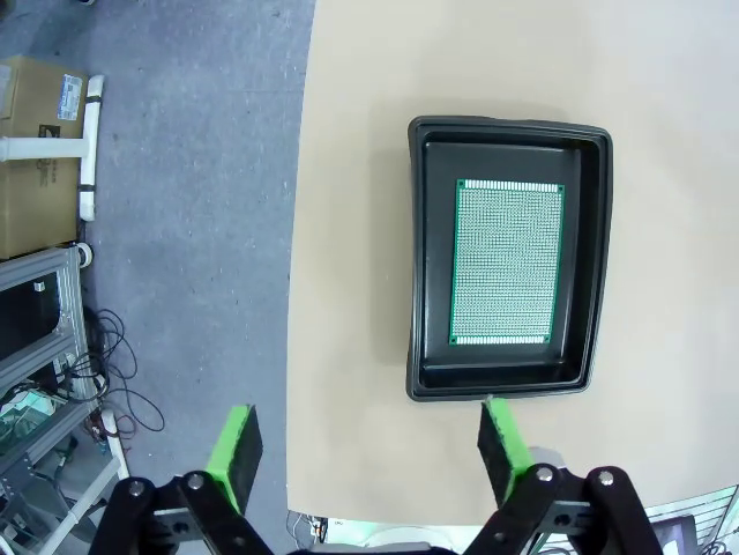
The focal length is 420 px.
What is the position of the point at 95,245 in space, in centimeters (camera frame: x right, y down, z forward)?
(-95.1, -12.8, 121.9)

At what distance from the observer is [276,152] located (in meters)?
1.127

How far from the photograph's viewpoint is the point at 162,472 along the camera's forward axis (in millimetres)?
1457

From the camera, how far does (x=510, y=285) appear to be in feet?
0.952

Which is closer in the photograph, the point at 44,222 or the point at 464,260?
the point at 464,260

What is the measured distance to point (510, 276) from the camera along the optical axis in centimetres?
28.9

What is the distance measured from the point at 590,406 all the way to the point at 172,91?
130.5 cm

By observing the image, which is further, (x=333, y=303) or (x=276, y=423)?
(x=276, y=423)

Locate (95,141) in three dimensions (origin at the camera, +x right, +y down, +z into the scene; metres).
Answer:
(-0.901, -0.461, 1.100)

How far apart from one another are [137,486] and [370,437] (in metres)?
0.254

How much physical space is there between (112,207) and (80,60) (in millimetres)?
566

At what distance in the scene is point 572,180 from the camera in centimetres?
26.8

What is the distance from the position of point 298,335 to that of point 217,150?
39.68 inches

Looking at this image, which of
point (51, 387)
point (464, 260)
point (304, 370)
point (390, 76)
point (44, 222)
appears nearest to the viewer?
point (390, 76)

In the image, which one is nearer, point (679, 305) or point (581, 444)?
point (679, 305)

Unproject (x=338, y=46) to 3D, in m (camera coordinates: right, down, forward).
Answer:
(-0.022, -0.161, 0.253)

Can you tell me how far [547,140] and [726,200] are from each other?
0.199 metres

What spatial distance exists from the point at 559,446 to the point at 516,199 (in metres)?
0.222

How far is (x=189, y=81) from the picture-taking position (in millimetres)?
1076

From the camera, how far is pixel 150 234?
1.201 m

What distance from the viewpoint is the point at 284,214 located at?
1.170 metres

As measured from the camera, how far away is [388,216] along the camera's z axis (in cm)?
28.2

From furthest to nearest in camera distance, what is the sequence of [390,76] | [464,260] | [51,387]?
[51,387], [464,260], [390,76]
